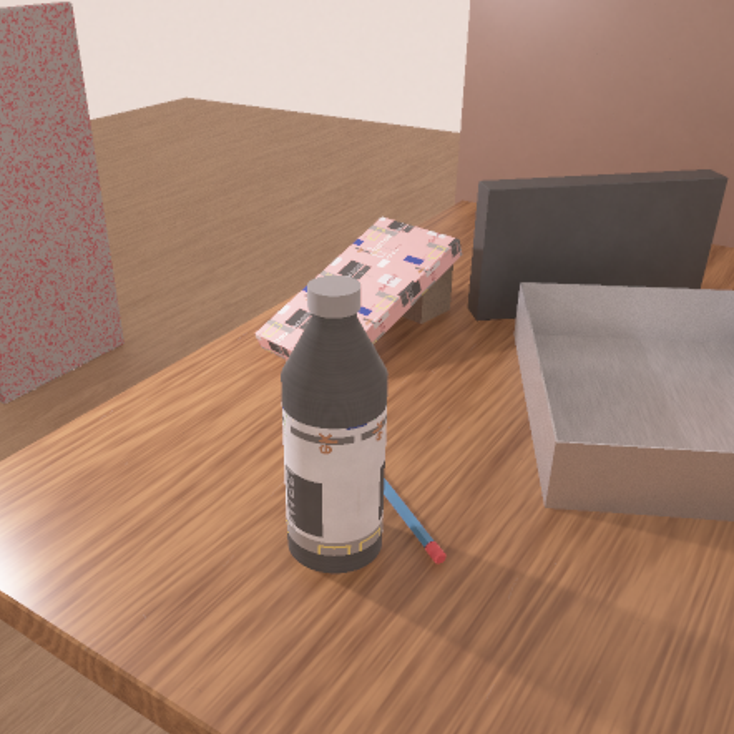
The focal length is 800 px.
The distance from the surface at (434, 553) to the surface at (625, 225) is 17.9 inches.
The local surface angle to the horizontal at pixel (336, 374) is 63°.
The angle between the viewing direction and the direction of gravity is 62°.
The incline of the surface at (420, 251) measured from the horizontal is 22°.
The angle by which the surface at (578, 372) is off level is 0°.
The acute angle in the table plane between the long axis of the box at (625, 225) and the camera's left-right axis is 11°.
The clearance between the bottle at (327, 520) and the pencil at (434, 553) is 0.7 inches.
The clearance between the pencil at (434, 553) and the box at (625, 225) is 10.7 inches.
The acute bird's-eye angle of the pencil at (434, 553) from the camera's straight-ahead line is 25°.
